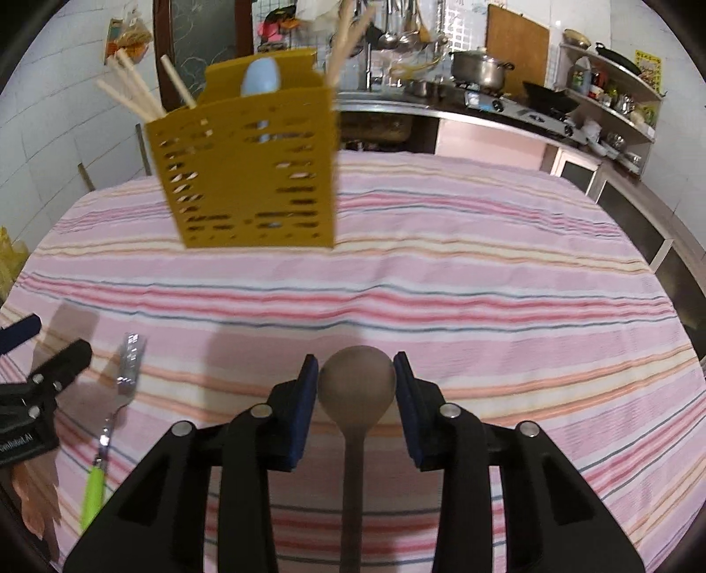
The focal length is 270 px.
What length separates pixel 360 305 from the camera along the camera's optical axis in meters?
0.177

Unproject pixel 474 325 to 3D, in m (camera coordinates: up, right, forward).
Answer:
(-0.024, 0.080, 0.167)

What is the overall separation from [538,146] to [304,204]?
1.222 meters

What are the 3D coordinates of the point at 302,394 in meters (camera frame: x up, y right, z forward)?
(-0.037, -0.018, 0.090)

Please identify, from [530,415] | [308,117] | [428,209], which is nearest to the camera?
[530,415]

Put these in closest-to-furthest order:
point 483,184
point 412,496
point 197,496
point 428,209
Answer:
point 197,496, point 412,496, point 428,209, point 483,184

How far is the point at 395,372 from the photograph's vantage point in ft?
0.367

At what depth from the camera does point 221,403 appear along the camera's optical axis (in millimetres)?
130

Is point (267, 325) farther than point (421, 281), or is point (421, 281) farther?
point (421, 281)

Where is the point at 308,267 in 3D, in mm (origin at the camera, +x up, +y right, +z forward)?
(16, -34, 203)

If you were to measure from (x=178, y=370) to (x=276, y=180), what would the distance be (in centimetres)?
14.8

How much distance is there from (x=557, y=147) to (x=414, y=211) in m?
1.128

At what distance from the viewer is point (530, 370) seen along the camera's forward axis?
0.467 feet

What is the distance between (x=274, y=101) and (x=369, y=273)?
0.456 ft

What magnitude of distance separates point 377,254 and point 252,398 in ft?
0.460

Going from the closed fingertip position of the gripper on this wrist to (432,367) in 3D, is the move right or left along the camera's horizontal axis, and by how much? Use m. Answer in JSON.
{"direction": "right", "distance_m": 0.044}

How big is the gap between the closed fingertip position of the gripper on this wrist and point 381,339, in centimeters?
3.6

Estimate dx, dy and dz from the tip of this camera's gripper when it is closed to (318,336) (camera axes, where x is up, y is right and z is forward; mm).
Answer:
(8, -23, 33)

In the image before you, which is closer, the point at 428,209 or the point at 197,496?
the point at 197,496

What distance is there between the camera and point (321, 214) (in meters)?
0.205

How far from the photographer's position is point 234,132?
0.152 metres

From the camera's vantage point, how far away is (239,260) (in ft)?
0.689

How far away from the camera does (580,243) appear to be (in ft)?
0.777

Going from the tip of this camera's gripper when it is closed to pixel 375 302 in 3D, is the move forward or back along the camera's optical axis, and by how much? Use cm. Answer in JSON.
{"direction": "forward", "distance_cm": 4.9}

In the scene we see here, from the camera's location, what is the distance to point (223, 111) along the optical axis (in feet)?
0.459

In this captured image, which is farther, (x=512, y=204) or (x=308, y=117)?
(x=512, y=204)

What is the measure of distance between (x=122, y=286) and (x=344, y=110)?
914 mm
